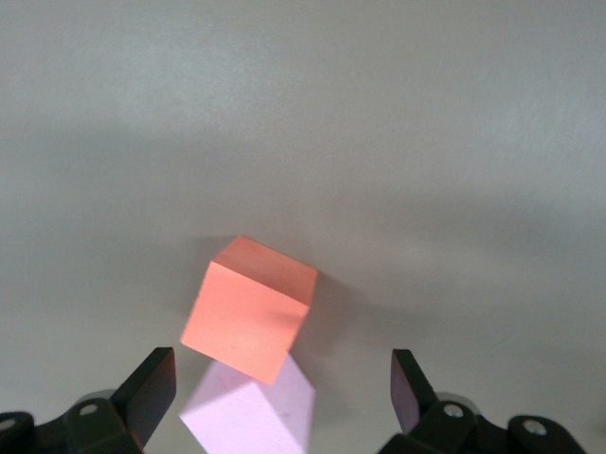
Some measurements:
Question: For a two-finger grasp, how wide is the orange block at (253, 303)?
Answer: roughly 0.061 m

